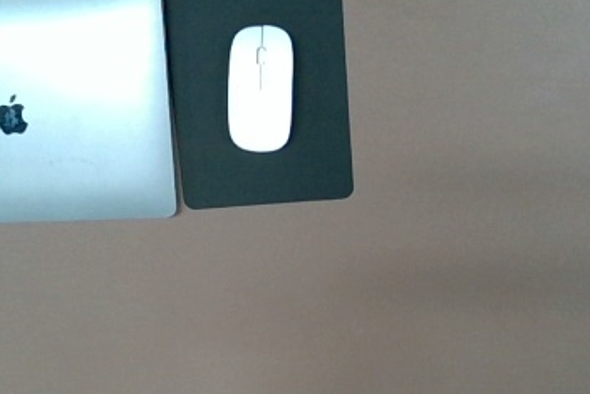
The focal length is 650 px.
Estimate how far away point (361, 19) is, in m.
0.593
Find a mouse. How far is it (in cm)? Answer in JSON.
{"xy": [260, 51], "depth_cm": 58.4}
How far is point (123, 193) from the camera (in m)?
0.620
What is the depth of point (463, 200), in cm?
62.5
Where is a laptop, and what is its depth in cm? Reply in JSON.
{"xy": [7, 108], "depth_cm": 60.6}
